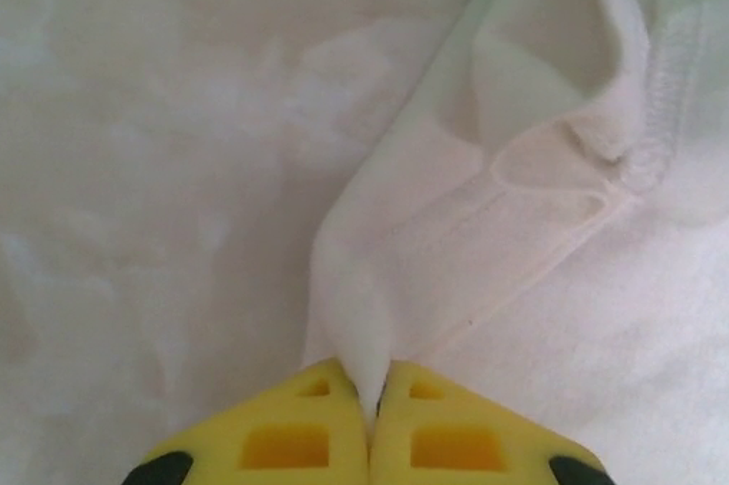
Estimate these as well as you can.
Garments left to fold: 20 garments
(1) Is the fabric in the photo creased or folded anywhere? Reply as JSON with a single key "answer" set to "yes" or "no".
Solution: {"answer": "yes"}
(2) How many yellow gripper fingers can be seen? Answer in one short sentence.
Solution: There are two yellow gripper fingers.
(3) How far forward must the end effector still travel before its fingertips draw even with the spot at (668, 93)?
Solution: 0.04 m
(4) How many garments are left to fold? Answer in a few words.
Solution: 20 garments
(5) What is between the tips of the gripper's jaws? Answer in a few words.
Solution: a fold of white fabric
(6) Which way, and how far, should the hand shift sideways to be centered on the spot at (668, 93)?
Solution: right: 0.06 m
